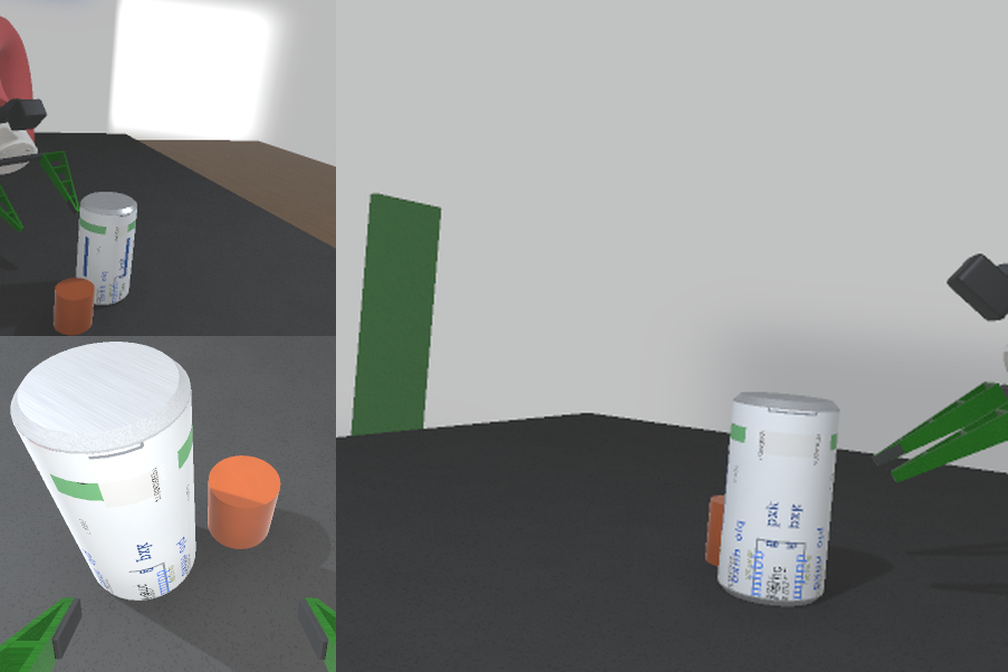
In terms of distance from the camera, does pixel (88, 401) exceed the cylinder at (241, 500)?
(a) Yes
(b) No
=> (b) No
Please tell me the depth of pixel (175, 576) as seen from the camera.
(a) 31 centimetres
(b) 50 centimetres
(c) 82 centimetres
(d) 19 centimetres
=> (d) 19 centimetres
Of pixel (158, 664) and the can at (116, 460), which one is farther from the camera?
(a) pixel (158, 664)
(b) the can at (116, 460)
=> (a) pixel (158, 664)
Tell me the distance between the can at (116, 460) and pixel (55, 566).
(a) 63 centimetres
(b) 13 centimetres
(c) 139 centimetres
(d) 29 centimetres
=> (b) 13 centimetres
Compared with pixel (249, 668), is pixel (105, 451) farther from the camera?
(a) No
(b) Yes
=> (a) No
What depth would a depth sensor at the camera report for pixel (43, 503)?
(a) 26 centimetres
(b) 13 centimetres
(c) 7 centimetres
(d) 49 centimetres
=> (a) 26 centimetres
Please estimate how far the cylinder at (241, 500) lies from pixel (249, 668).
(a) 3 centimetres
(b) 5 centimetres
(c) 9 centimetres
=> (c) 9 centimetres
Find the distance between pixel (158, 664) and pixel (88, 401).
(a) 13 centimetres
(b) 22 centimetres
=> (a) 13 centimetres
